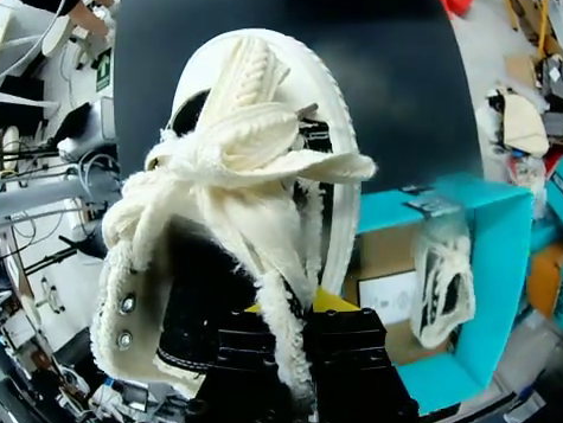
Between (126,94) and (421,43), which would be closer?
(421,43)

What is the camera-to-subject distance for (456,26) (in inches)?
33.18

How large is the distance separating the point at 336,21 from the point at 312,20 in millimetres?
40

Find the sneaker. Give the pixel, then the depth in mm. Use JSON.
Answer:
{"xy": [244, 200], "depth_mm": 86}

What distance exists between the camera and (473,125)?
32.4 cm

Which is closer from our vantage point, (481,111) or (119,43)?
(119,43)

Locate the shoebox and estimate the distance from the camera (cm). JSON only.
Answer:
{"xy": [494, 271], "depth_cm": 28.5}

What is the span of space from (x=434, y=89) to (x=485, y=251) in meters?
0.288

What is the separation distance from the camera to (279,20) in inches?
13.15

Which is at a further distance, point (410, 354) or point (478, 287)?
point (410, 354)

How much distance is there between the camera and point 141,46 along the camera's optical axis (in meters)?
0.370

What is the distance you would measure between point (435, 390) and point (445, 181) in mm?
416

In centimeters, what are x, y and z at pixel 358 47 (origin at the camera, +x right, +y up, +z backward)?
(11.9, 26.4, -32.9)

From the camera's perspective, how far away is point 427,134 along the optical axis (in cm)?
34.3

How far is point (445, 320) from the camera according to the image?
32.8 cm

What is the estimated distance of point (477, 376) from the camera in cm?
30.2

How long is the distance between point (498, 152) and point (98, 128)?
198.9 cm

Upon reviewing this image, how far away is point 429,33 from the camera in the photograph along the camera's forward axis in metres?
0.300

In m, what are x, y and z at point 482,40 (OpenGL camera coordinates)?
(1.125, 0.967, -0.817)
